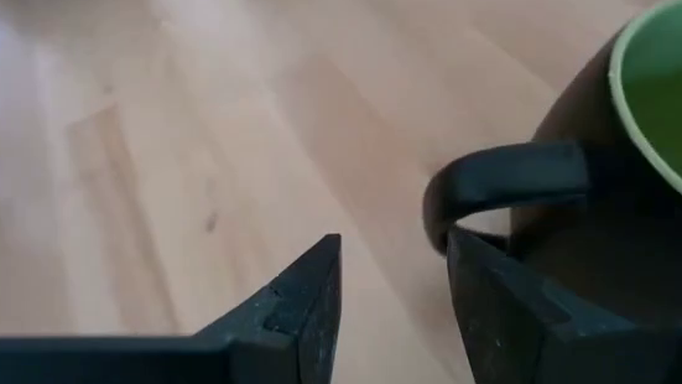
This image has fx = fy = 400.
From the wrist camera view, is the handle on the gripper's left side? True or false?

false

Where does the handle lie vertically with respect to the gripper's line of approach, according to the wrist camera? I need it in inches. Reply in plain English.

In the gripper frame, the vertical correction needed to align with the handle is 0.9 inches up.

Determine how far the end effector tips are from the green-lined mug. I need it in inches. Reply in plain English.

The green-lined mug sits 2.2 inches from the gripper's fingertips.

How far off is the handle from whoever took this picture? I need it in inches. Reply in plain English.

Relative to the camera, the handle sits at a depth of 3.8 inches.

